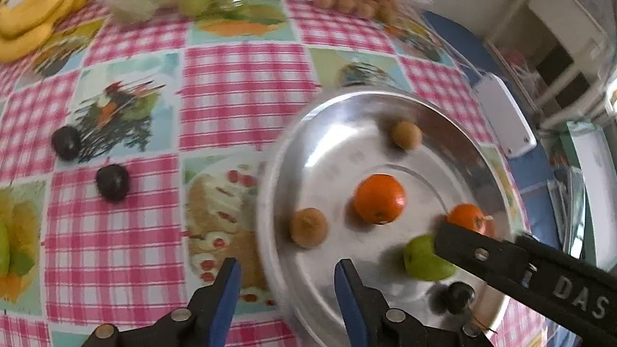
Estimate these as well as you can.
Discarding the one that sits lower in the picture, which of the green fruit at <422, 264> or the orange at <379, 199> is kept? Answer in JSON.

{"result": "the orange"}

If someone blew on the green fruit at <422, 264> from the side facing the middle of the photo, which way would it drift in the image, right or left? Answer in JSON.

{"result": "right"}

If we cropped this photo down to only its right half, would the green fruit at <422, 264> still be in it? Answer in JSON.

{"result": "yes"}

